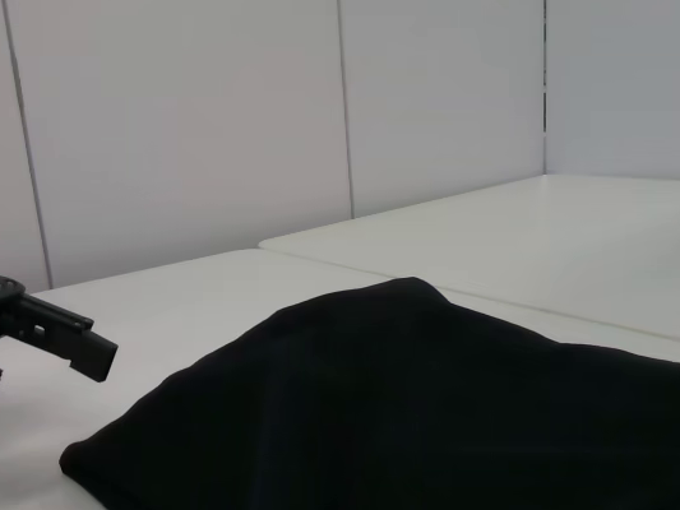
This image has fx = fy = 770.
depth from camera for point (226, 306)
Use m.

0.665 meters

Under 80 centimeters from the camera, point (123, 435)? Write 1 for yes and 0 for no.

1

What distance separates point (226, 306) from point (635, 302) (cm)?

33.1 centimeters

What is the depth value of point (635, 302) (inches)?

23.0 inches

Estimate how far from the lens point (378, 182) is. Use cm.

106.6 centimeters

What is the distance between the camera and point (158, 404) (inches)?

17.7 inches

